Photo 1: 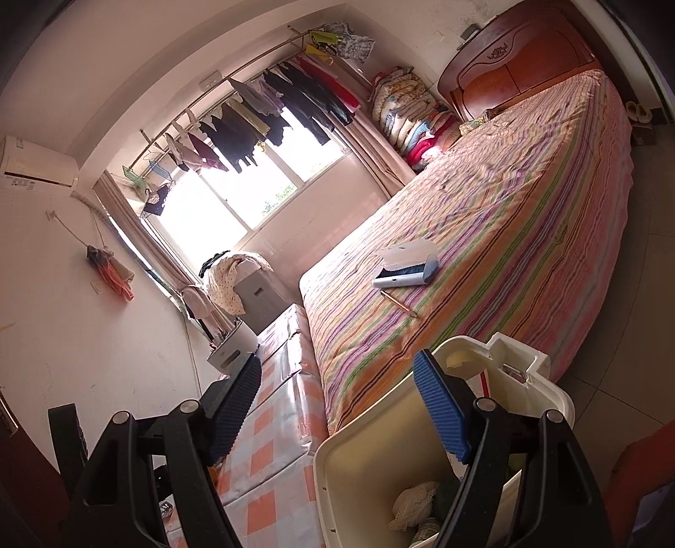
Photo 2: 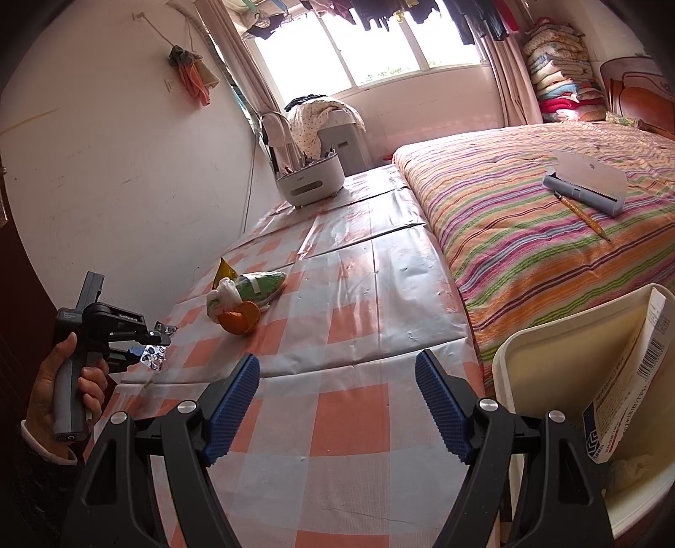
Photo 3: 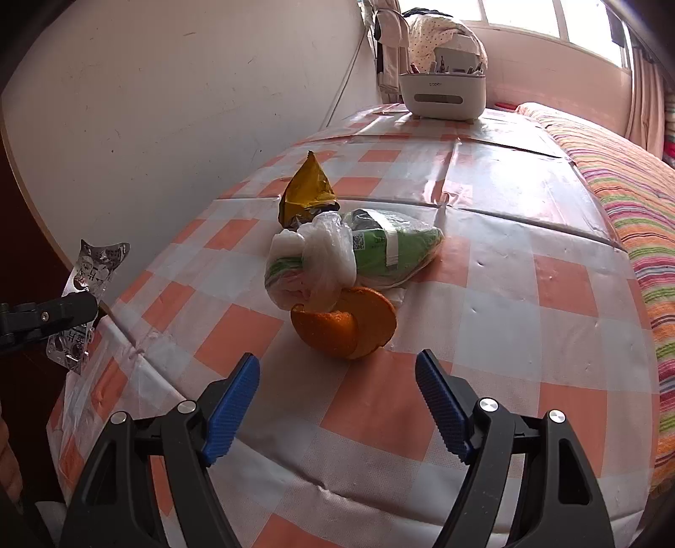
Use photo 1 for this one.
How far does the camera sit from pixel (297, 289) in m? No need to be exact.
Estimated at 2.9 meters.
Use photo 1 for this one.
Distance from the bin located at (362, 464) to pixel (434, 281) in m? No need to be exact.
That's roughly 0.3 meters.
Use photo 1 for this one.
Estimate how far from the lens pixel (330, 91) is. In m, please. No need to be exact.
Close to 2.0 meters.
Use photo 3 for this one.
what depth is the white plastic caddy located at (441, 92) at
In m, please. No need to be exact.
Roughly 0.4 meters from the viewpoint.
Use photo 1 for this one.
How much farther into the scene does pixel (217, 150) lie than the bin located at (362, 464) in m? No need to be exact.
Roughly 1.8 meters farther from the camera.
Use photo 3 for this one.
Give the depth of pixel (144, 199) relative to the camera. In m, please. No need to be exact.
It's about 0.4 meters away.
